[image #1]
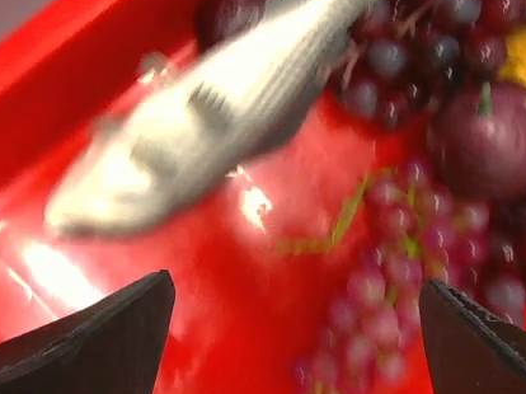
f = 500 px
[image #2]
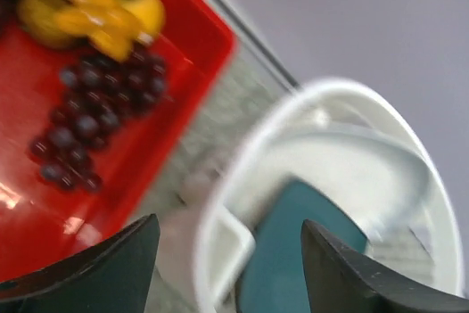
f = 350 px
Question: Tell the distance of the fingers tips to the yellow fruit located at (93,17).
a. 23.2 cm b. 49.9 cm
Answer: a

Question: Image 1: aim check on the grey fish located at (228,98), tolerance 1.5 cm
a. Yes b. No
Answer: b

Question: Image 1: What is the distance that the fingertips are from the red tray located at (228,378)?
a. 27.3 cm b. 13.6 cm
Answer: b

